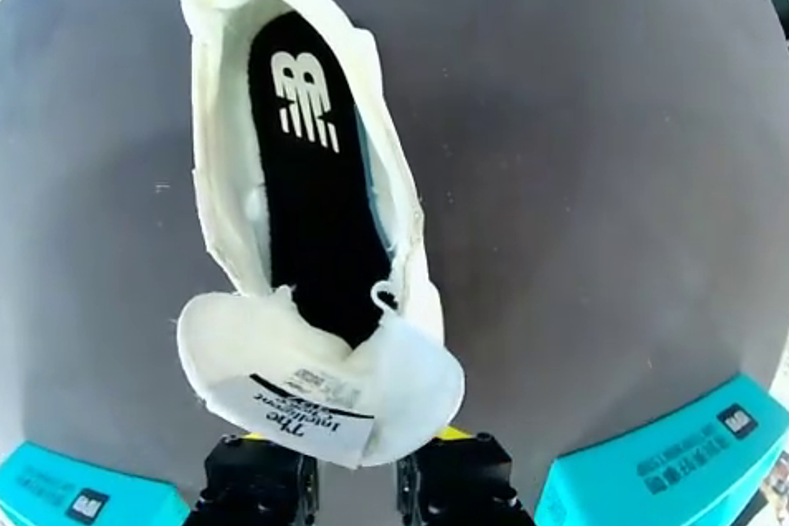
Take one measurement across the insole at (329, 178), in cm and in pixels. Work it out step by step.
Actual span ≈ 5.3 cm
Edge pixels: (265, 186), (366, 174)
Span in the image = √((366 − 265)² + (186 − 174)²) = 102 px
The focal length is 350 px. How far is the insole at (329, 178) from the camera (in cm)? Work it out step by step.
Depth = focal length × actual span ÷ span in the image = 350 × 5.3 ÷ 102 = 18.2 cm
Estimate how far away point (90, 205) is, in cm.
22.1
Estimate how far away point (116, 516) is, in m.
0.24
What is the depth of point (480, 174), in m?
0.21
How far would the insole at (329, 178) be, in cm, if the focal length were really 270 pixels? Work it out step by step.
Depth = focal length × actual span ÷ span in the image = 270 × 5.3 ÷ 102 = 14.0 cm
